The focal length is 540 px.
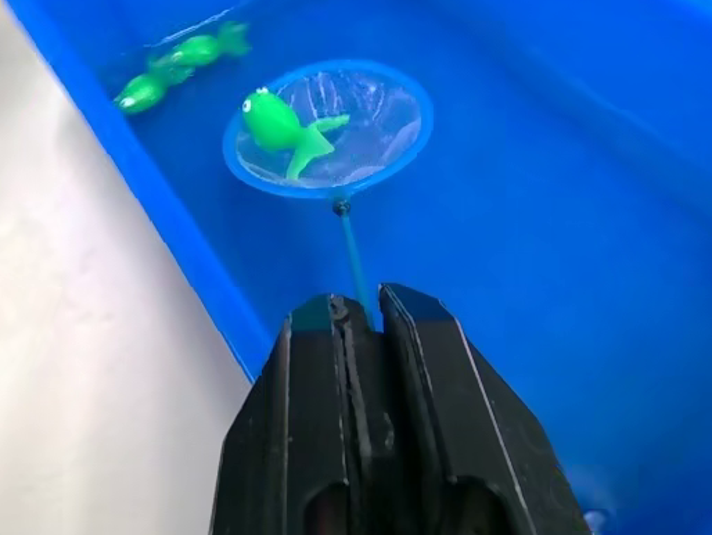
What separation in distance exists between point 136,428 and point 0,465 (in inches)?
1.87

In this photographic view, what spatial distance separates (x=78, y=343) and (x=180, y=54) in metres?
0.137

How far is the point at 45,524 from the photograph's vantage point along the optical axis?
0.178 meters

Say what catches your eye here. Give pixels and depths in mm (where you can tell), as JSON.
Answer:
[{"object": "green toy fish", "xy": [286, 128], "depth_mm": 189}, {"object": "net", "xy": [328, 128]}]

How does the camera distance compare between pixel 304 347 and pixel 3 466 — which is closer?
pixel 304 347

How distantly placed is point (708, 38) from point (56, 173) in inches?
10.63

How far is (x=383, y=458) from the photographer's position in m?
0.060

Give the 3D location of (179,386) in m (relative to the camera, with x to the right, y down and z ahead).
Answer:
(-0.067, 0.045, 0.203)

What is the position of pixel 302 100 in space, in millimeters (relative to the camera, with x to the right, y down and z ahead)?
(-20, -61, 198)

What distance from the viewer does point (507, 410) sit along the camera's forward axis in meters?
0.063

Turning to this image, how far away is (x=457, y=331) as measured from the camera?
2.83 inches

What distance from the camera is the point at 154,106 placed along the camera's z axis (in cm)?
24.7

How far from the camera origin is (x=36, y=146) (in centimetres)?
25.9

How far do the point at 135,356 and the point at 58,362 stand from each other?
3.0 centimetres

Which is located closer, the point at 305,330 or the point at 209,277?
the point at 305,330

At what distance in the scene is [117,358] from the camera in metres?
0.211

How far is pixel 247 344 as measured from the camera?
0.127 metres

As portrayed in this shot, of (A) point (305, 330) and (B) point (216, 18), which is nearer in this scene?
(A) point (305, 330)
